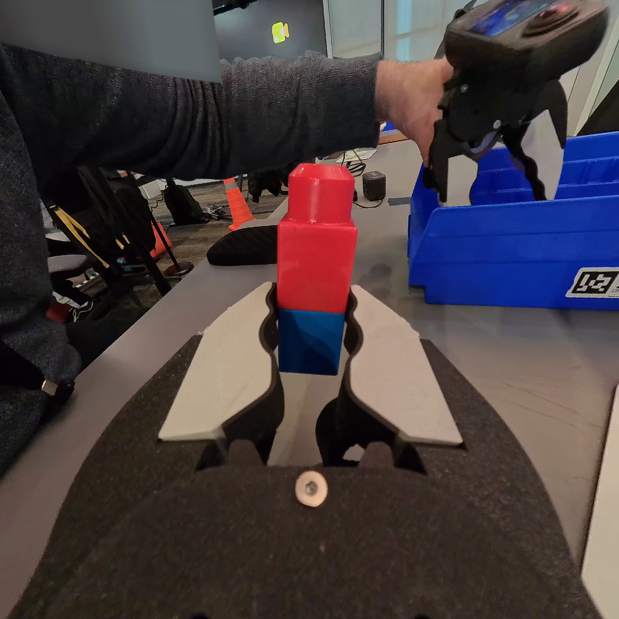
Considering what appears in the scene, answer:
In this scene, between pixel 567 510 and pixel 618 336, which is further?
pixel 618 336

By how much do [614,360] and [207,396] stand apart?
27.6 centimetres

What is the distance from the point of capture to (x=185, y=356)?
8.3 cm

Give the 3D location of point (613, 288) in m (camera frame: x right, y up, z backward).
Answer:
(0.243, 0.017, -0.208)

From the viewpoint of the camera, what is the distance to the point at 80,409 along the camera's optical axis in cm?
23.8

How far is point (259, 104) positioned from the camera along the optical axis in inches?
12.50

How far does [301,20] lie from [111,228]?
2.96 metres

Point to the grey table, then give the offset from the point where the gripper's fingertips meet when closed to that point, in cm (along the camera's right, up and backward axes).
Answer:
(502, 385), offset (13.9, -6.6, -4.5)

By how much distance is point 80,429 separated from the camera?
220 mm

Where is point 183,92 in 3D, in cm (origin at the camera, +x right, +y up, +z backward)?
(-14.5, 25.0, -29.9)

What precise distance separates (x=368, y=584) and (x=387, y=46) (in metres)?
5.30

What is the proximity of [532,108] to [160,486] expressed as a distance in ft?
1.13

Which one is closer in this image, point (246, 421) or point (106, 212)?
point (246, 421)

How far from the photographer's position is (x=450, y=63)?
0.720 ft

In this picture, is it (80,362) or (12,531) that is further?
(80,362)

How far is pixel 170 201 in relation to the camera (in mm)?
3159

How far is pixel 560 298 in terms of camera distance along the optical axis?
0.23 m

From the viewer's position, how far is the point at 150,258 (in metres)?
0.70
